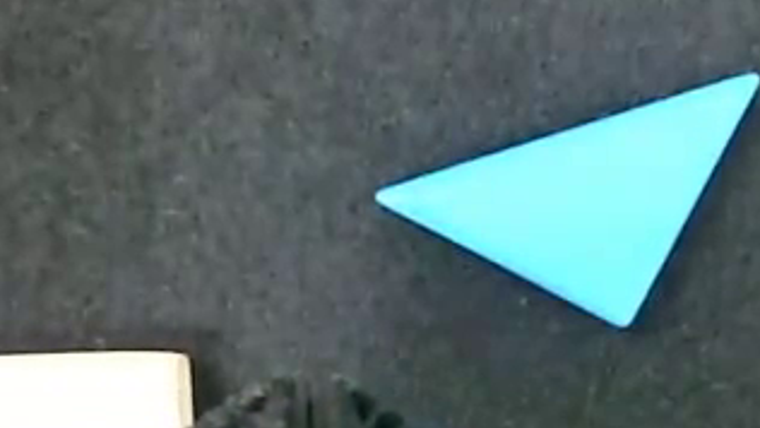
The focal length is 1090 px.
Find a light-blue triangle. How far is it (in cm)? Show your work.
Position in the image: (590, 198)
Opposite edges: (565, 131), (627, 326)
Apparent span = √((627 − 565)² + (326 − 131)²) = 205 px
Real span ≈ 2.5 cm
Depth = focal length × real span ÷ apparent span = 1090 × 2.5 ÷ 205 = 13.3 cm
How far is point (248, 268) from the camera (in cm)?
14.1
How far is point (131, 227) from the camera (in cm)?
14.0
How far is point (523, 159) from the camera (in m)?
0.14
